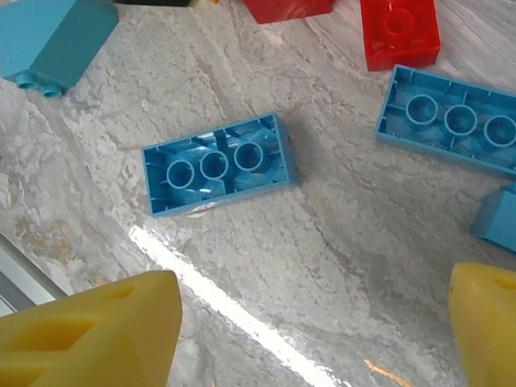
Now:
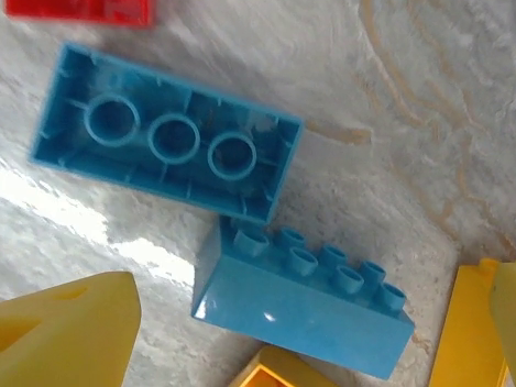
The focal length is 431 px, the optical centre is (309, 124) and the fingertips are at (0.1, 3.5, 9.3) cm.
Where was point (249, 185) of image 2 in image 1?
[514, 155]
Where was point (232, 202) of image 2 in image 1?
[503, 165]
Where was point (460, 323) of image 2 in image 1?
out of view
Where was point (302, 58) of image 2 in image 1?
out of view
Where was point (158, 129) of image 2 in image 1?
[450, 113]
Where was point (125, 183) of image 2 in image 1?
[431, 147]
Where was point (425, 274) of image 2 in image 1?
out of view
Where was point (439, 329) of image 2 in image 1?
out of view
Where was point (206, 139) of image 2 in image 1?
[481, 121]
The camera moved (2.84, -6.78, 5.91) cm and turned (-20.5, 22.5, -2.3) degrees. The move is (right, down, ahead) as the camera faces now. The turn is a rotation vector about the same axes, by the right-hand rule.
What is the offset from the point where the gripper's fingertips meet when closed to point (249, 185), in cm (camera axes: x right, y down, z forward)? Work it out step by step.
In image 1: (514, 155)
Lens distortion: small
With the camera's turn undone = (514, 155) rotated by (20.5, -22.5, 2.3) degrees = (335, 5)
Disparity in y = 5 − 185 = -180 px
Pixels from centre = 5 − 124 = -119 px
Depth = (focal length × move down − pixels from centre × move ahead) / disparity = (431 × (-6.78) − (-119) × 5.91) / (-180) = (-2922.18 − (-703.29)) / (-180) = -2218.89 / (-180) = 12.3 cm
Right of the camera = (x − centre x) × depth / focal length = (249 − 309) × 12.3 / 431 = -1.7 cm
Down from the camera = (y − centre y) × depth / focal length = (185 − 124) × 12.3 / 431 = 1.7 cm
Offset = (right, down, depth) − fingertips = (-1.7, 1.7, 12.3) − (0.1, 3.5, 9.3) = (-1.8, -1.8, 3.0) cm
Is that point where the fingertips would close? no
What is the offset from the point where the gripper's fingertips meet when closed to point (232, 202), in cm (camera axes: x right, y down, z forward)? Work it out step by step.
In image 1: (503, 165)
Lens distortion: small
With the camera's turn undone = (503, 165) rotated by (20.5, -22.5, 2.3) degrees = (325, 13)
Disparity in y = 13 − 202 = -189 px
Pixels from centre = 13 − 124 = -111 px
Depth = (focal length × move down − pixels from centre × move ahead) / disparity = (431 × (-6.78) − (-111) × 5.91) / (-189) = (-2922.18 − (-656.01)) / (-189) = -2266.17 / (-189) = 12.0 cm
Right of the camera = (x − centre x) × depth / focal length = (232 − 309) × 12.0 / 431 = -2.1 cm
Down from the camera = (y − centre y) × depth / focal length = (202 − 124) × 12.0 / 431 = 2.2 cm
Offset = (right, down, depth) − fingertips = (-2.1, 2.2, 12.0) − (0.1, 3.5, 9.3) = (-2.2, -1.3, 2.7) cm
Is that point where the fingertips would close? no
